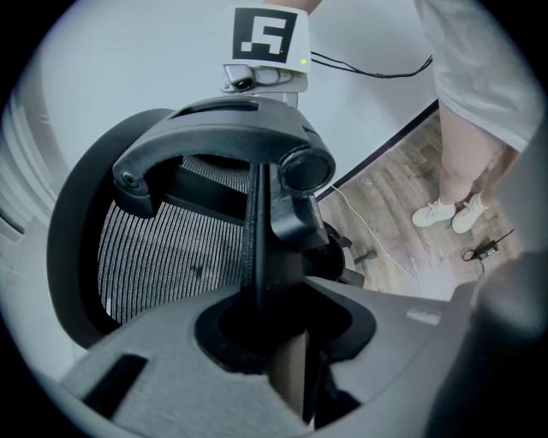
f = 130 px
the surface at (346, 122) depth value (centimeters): 65.9
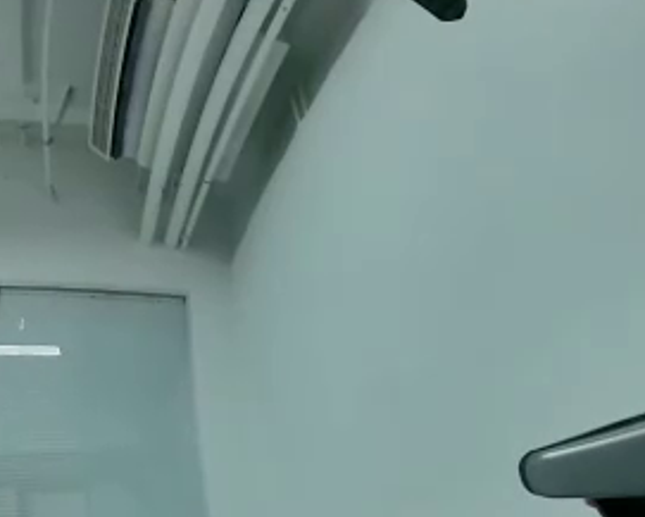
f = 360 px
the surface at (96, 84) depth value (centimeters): 179.3
